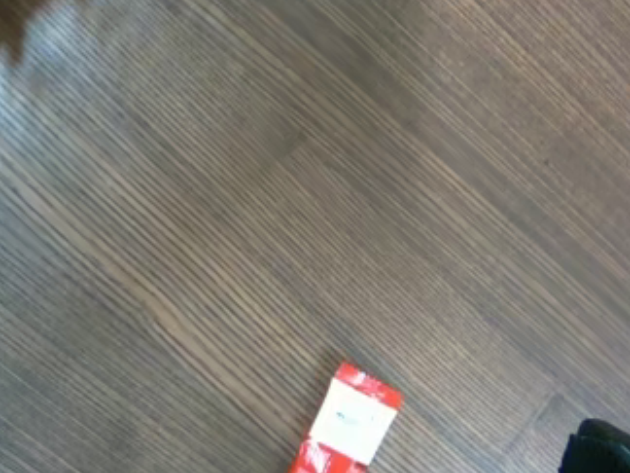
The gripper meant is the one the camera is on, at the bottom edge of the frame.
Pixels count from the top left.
The side of the gripper that the red packet at pixel [358, 409] is on is the right.
From where the picture was taken, the red packet at pixel [358, 409] is about 0.255 metres away.
